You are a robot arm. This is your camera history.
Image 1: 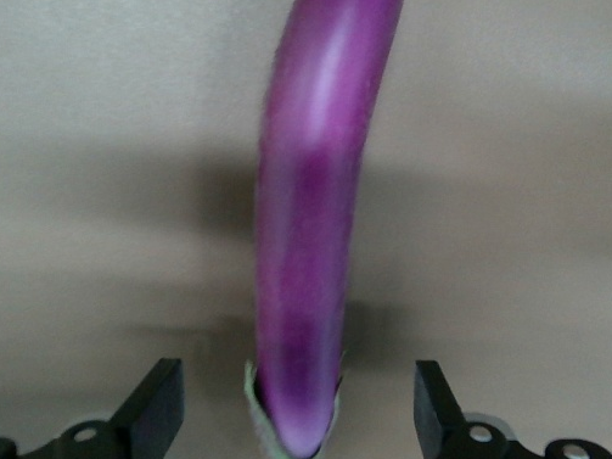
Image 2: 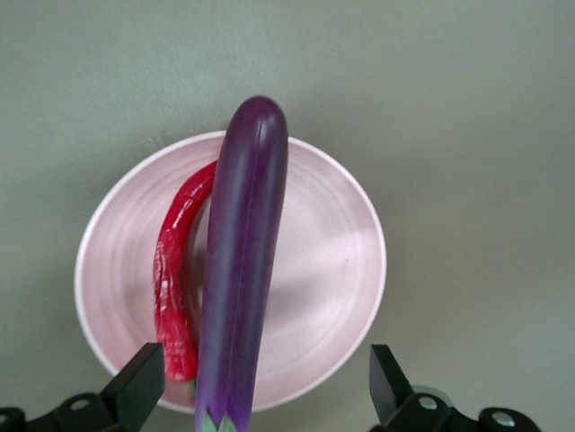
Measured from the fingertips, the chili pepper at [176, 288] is 8.3 cm away.
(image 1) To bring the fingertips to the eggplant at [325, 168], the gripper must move 0.9 cm right, 7.3 cm up and 0.4 cm back.
